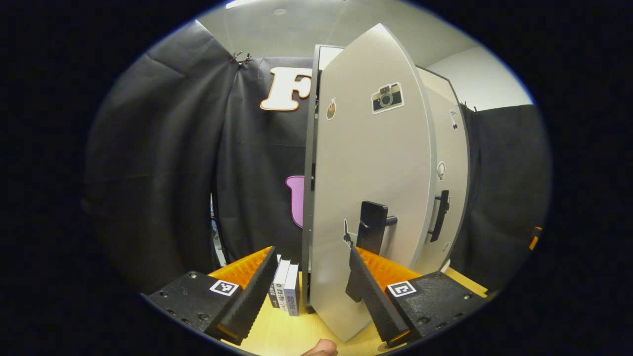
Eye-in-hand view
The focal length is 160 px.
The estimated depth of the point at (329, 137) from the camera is 27 cm.
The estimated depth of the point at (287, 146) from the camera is 67 cm.
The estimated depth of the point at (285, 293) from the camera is 36 cm.
